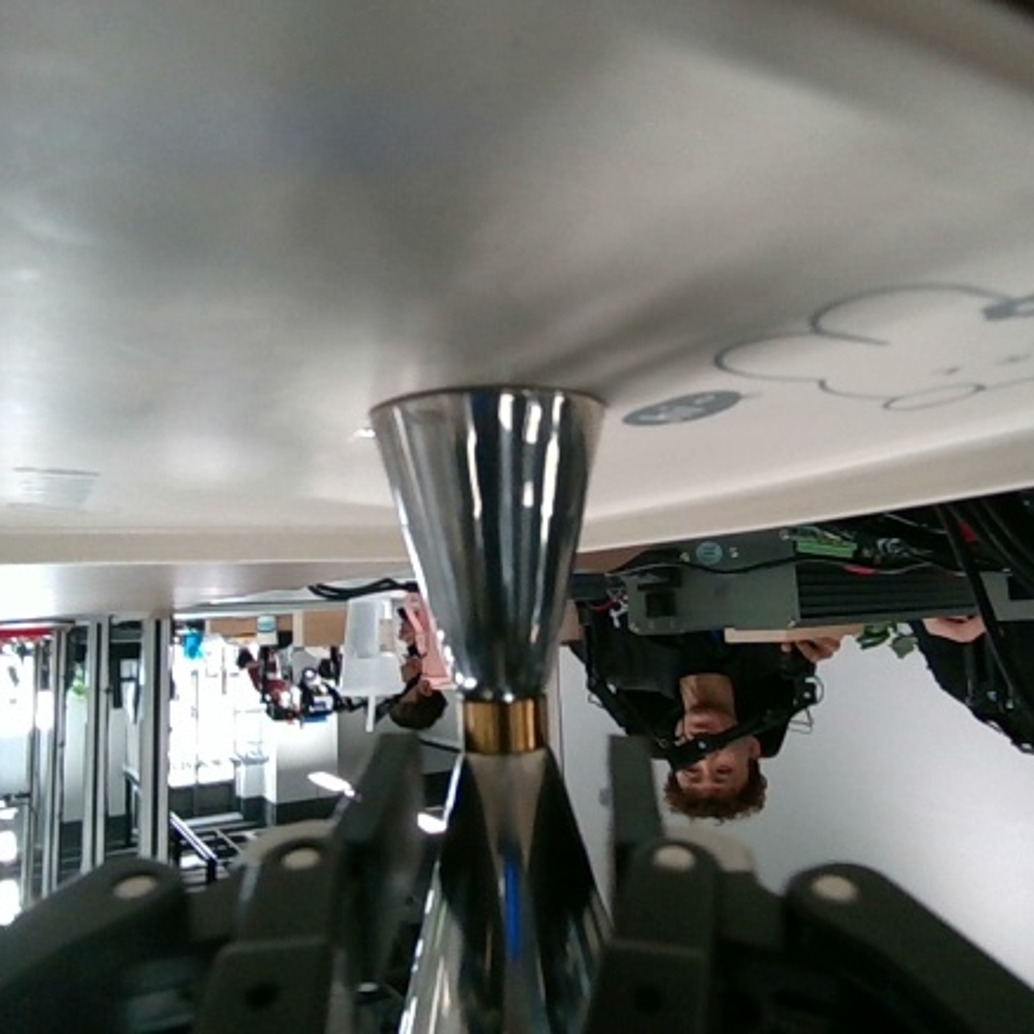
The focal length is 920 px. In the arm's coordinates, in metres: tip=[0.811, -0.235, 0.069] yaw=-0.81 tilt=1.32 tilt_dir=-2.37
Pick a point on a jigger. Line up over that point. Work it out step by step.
Jigger: at (489, 466)
Where the gripper would land: (490, 437)
Offset right in the picture ≈ 0.002 m
Offset up in the picture ≈ 0.031 m, ignoring height (the point only appears below the landing spot because of the viewpoint)
Picture right, in the arm's axes = (cos(yaw), sin(yaw)) = (cos(-0.81), sin(-0.81)) = (0.689, -0.724)
Picture up, in the arm's axes = (-sin(yaw), cos(yaw)) = (0.724, 0.689)
Move = offset right * picture right + offset up * picture up = 0.002 * (0.689, -0.724) + 0.031 * (0.724, 0.689) = (0.024, 0.020) m
New position = tip + move = (0.811, -0.235) + (0.024, 0.020) = (0.835, -0.215) m
Distance to move = sqrt(0.024^2 + 0.020^2) = 0.031 m
Already lined up (within 0.02 m)? 0.031 >= 0.02, so no
